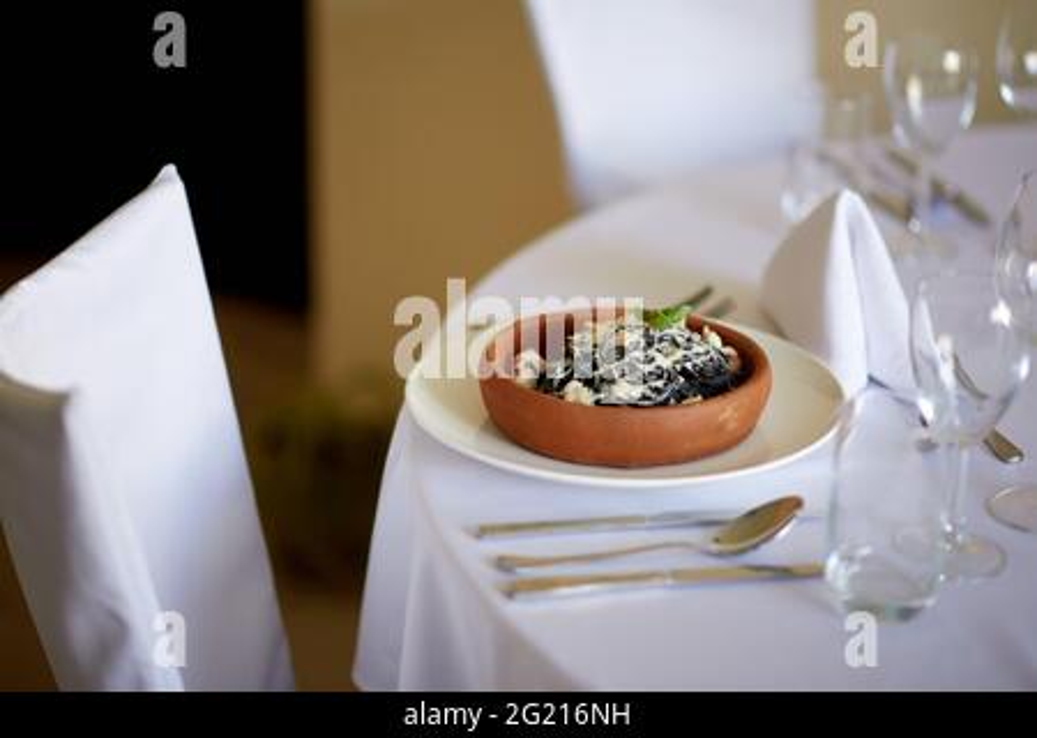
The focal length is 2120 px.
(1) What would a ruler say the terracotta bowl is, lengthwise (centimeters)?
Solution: Best guess, 18 centimeters.
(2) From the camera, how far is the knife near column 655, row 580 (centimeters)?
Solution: Estimated at 129 centimeters.
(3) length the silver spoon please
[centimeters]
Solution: 19 centimeters, roughly.
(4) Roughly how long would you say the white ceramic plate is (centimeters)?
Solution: Estimated 28 centimeters.
